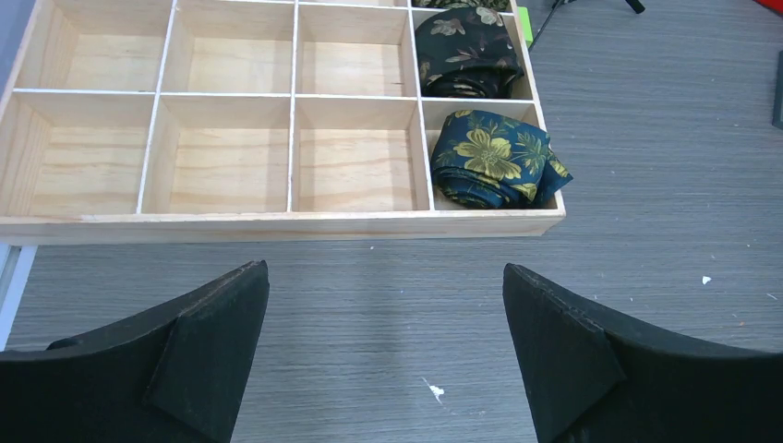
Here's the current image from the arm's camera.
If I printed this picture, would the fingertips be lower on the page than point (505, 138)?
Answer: yes
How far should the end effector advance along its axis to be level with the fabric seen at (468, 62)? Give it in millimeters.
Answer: 246 mm
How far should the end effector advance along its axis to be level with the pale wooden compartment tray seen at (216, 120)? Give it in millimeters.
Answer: 220 mm
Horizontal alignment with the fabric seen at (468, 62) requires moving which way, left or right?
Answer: right
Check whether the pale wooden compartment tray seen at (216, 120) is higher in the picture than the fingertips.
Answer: yes
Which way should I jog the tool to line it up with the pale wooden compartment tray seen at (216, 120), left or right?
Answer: left
